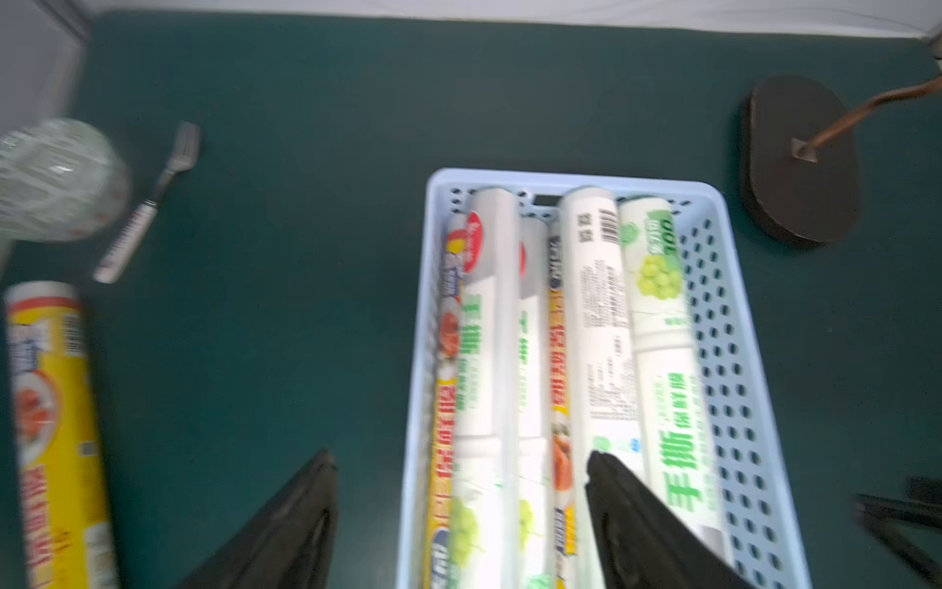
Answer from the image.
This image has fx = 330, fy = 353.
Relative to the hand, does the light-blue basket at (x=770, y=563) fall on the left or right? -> right
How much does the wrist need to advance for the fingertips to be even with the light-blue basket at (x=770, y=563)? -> 5.7 centimetres
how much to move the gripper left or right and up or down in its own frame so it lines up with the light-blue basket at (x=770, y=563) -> 20.4 centimetres right / 16.6 centimetres down
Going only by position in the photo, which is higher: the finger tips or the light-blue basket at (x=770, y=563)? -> the finger tips
